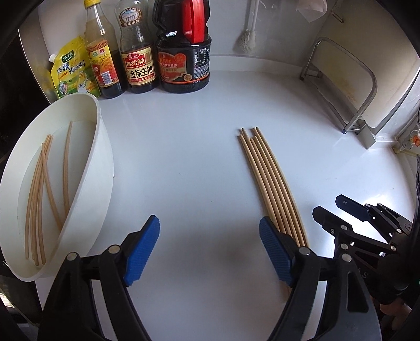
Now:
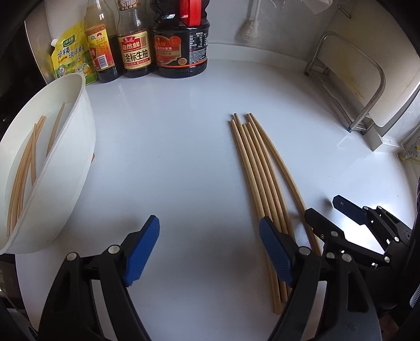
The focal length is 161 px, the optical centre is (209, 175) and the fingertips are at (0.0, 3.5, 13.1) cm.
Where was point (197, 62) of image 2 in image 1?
[201, 77]
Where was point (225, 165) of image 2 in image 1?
[236, 176]
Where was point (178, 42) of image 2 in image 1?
[184, 59]
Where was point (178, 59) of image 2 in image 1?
[184, 75]
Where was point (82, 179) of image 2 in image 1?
[108, 200]
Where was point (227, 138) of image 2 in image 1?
[237, 152]
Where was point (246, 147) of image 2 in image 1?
[255, 159]
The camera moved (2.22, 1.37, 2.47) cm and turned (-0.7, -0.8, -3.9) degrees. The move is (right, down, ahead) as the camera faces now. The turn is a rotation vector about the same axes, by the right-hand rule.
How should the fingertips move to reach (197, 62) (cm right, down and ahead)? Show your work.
Same point in image 1: (201, 77)
Lens distortion: too large to triangulate
Estimated depth: about 23.3 cm
Right of the camera: about -2.2 cm
Down from the camera: about -20.0 cm
Offset = (right, down, depth) - fingertips = (-2.2, -20.0, 23.3) - (0.0, 3.5, 13.1) = (-2.2, -23.5, 10.2) cm
Is that point where the fingertips would close? no
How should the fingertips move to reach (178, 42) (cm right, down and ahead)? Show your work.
Same point in image 1: (184, 59)
Lens distortion: too large to triangulate
Estimated depth: about 18.5 cm
Right of the camera: about -4.8 cm
Down from the camera: about -21.0 cm
Offset = (right, down, depth) - fingertips = (-4.8, -21.0, 18.5) - (0.0, 3.5, 13.1) = (-4.8, -24.5, 5.4) cm
Is that point where the fingertips would close? no
